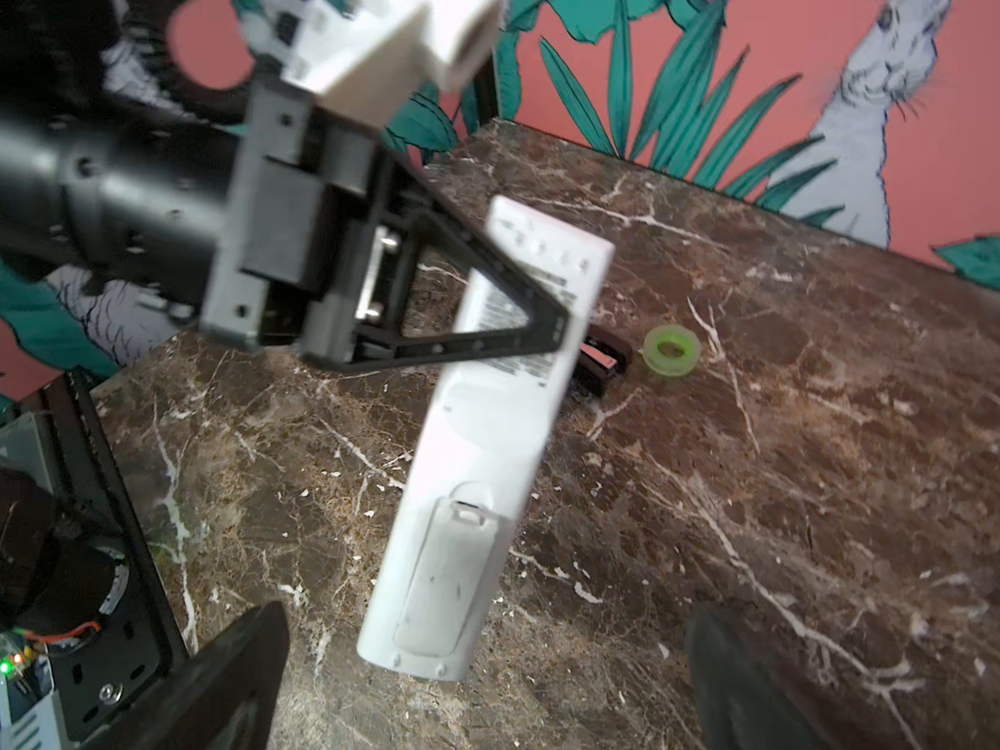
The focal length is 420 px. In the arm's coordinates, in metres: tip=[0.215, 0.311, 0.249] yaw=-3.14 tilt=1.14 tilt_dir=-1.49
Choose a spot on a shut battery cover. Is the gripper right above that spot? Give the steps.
Shut battery cover: at (447, 571)
Spot straight below the gripper: (537, 703)
Error right in the image ≈ -0.023 m
Error up in the image ≈ 0.030 m
Image right, in the arm's axes = (cos(yaw), sin(yaw)) = (cos(-3.14), sin(-3.14)) = (-1.000, -0.002)
Image up, in the arm's axes = (-sin(yaw), cos(yaw)) = (0.002, -1.000)
Move = error right · image right + error up · image up = -0.023 · (-1.000, -0.002) + 0.030 · (0.002, -1.000) = (0.023, -0.030) m
New position = tip + move = (0.215, 0.311) + (0.023, -0.030) = (0.238, 0.281) m
Length of the move = √(0.023² + (-0.030)²) = 0.038 m
Lined up (within 0.02 m)? 0.038 ≥ 0.02, so no
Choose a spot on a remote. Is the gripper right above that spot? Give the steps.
Remote: at (492, 417)
Spot straight below the gripper: (537, 703)
Error right in the image ≈ 0.000 m
Error up in the image ≈ 0.073 m
Image right, in the arm's axes = (cos(yaw), sin(yaw)) = (cos(-3.14), sin(-3.14)) = (-1.000, -0.002)
Image up, in the arm's axes = (-sin(yaw), cos(yaw)) = (0.002, -1.000)
Move = error right · image right + error up · image up = 0.000 · (-1.000, -0.002) + 0.073 · (0.002, -1.000) = (0.000, -0.073) m
New position = tip + move = (0.215, 0.311) + (0.000, -0.073) = (0.215, 0.238) m
Length of the move = √(0.000² + (-0.073)²) = 0.073 m
Lined up (within 0.02 m)? 0.073 ≥ 0.02, so no
